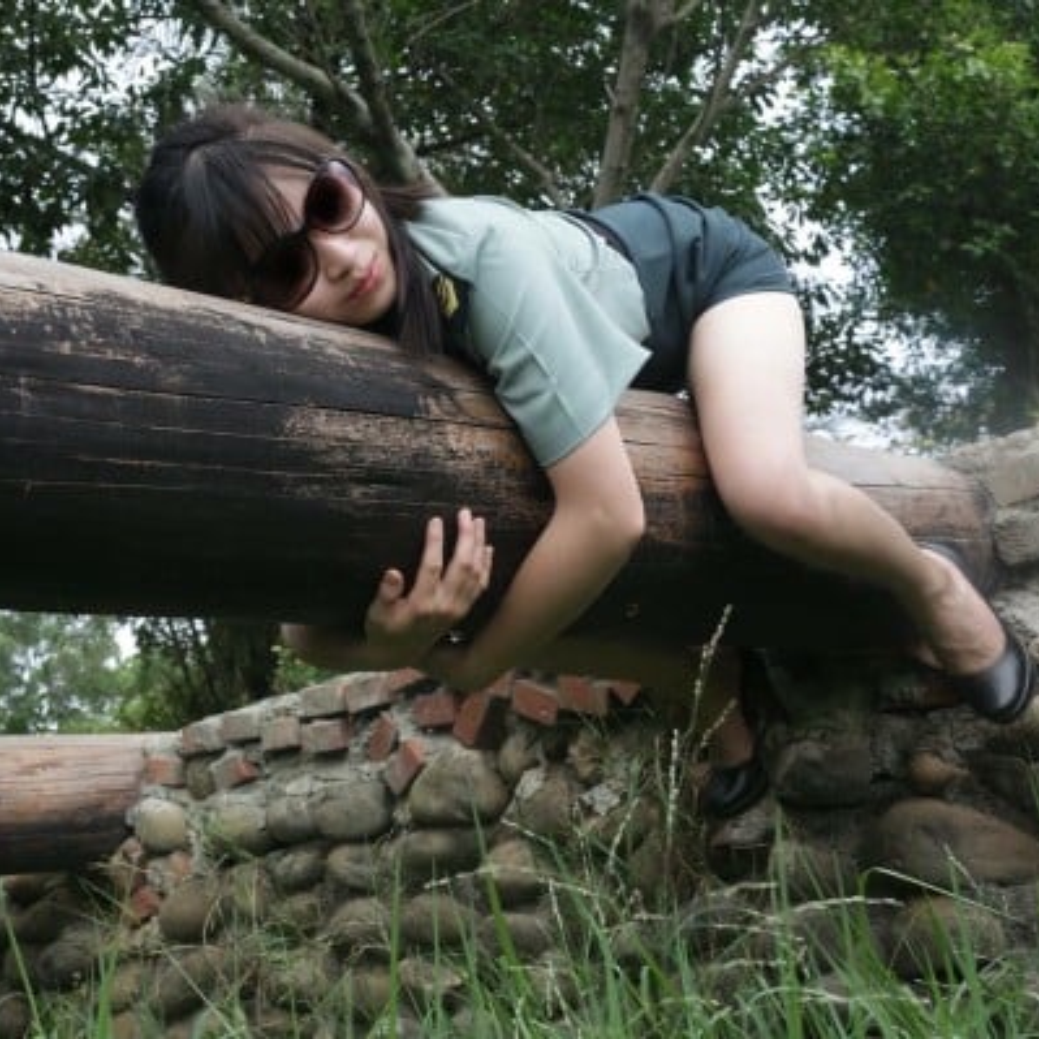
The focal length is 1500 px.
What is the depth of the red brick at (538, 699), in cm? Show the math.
Opposite edges: (510, 702), (559, 702)
Real size: about 9.8 cm
Size in pixels = 559 - 510 = 49 px
Distance from the camera = focal length * real size / size in pixels = 1500 * 9.8 / 49 = 300.0 cm
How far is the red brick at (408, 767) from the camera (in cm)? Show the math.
Opposite edges: (423, 739), (389, 789)
Real size: about 13.2 cm
Size in pixels = sqrt((423 - 389)^2 + (789 - 739)^2) = 60 px
Distance from the camera = focal length * real size / size in pixels = 1500 * 13.2 / 60 = 330.0 cm
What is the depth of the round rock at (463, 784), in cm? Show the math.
Opposite edges: (408, 792), (509, 792)
Real size: about 20.8 cm
Size in pixels = 509 - 408 = 101 px
Distance from the camera = focal length * real size / size in pixels = 1500 * 20.8 / 101 = 308.9 cm
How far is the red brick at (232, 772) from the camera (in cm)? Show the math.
Opposite edges: (213, 782), (258, 766)
Real size: about 12.6 cm
Size in pixels = sqrt((258 - 213)^2 + (782 - 766)^2) = 48 px
Distance from the camera = focal length * real size / size in pixels = 1500 * 12.6 / 48 = 393.8 cm
